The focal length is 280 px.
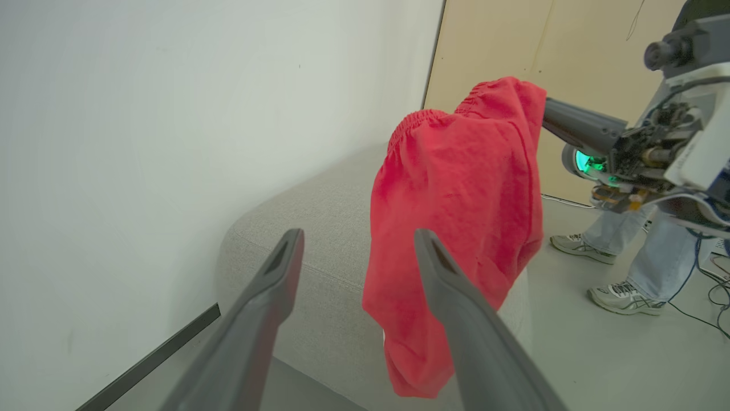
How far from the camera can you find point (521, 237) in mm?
176

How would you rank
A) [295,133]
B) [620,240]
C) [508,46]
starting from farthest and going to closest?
[508,46], [620,240], [295,133]

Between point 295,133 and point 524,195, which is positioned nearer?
point 524,195

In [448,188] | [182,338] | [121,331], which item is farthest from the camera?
[182,338]

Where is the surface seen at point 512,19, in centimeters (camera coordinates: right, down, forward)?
(84.9, -113.8, 154.6)

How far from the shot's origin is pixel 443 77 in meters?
1.830

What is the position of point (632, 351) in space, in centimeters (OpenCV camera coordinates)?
(78.8, 39.2, 77.5)

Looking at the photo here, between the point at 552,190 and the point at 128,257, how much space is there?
7.014 feet

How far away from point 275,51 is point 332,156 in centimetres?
42.5

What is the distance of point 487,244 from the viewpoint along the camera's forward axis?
17.5 cm

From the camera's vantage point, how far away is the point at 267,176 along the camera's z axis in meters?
0.702

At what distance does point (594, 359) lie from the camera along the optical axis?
0.736 metres

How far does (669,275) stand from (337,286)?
3.612ft

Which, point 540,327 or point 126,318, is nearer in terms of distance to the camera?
point 126,318

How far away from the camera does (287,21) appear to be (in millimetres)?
584

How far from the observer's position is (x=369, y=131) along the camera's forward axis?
121.5cm

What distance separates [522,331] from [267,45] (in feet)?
2.231

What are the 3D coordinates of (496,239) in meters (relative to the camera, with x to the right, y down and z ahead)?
(0.085, 0.014, 0.178)

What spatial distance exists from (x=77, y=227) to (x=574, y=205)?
89.36 inches

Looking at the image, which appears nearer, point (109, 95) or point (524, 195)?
point (524, 195)

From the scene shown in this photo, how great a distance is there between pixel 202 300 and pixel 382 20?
106.1 centimetres

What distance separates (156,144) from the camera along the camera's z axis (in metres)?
0.428

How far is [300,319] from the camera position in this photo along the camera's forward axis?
42.4 cm
